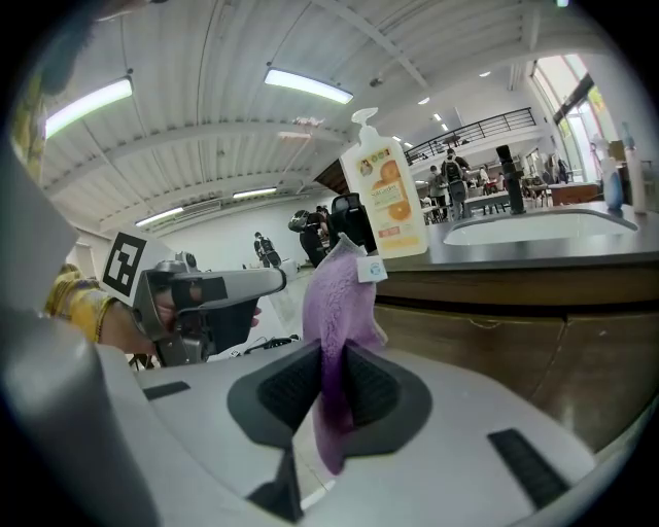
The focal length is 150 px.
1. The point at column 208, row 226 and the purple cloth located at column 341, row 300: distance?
The distance is about 5223 millimeters.
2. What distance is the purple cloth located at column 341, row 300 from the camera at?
Estimated at 105 millimeters.
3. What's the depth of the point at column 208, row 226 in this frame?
It's about 3736 millimeters away.
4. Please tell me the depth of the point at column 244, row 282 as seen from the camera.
I'd say 137 millimeters.
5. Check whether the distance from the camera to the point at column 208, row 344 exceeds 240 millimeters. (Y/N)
N
